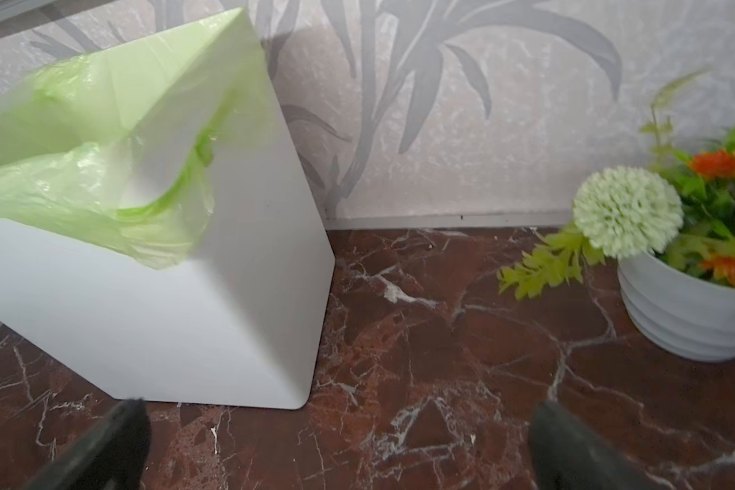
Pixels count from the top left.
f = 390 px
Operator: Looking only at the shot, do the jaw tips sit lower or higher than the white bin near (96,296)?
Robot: lower
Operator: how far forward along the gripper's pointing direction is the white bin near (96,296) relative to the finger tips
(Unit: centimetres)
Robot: 16.7 cm
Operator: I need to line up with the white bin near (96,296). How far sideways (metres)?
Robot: 0.173 m left
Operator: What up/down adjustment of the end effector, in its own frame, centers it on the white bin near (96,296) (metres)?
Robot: 0.104 m down
